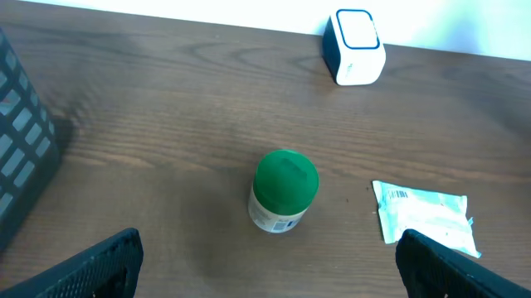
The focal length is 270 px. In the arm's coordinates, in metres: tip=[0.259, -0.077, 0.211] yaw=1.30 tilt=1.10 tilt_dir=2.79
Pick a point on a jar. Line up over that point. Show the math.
Jar: at (283, 190)
Spot straight below the gripper: below the picture
Gap right in the picture ≈ 0.038 m
Gap up in the picture ≈ 0.095 m
Picture right, in the arm's axes = (cos(yaw), sin(yaw)) = (cos(1.30), sin(1.30)) = (0.267, 0.964)
Picture up, in the arm's axes = (-sin(yaw), cos(yaw)) = (-0.964, 0.267)
Move = gap right × picture right + gap up × picture up = 0.038 × (0.267, 0.964) + 0.095 × (-0.964, 0.267) = (-0.081, 0.062) m
New position = tip + move = (0.259, -0.077) + (-0.081, 0.062) = (0.178, -0.015) m
Distance to move = √((-0.081)² + 0.062²) = 0.102 m
Lined up before moving (within 0.02 m)? 0.102 ≥ 0.02, so no
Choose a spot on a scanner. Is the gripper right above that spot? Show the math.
Scanner: at (357, 57)
Spot straight below the gripper: below the picture
Gap right in the picture ≈ 0.178 m
Gap up in the picture ≈ 0.368 m
Picture right, in the arm's axes = (cos(yaw), sin(yaw)) = (cos(1.30), sin(1.30)) = (0.267, 0.964)
Picture up, in the arm's axes = (-sin(yaw), cos(yaw)) = (-0.964, 0.267)
Move = gap right × picture right + gap up × picture up = 0.178 × (0.267, 0.964) + 0.368 × (-0.964, 0.267) = (-0.307, 0.270) m
New position = tip + move = (0.259, -0.077) + (-0.307, 0.270) = (-0.048, 0.193) m
Distance to move = √((-0.307)² + 0.270²) = 0.409 m
Lined up (within 0.02 m)? 0.409 ≥ 0.02, so no
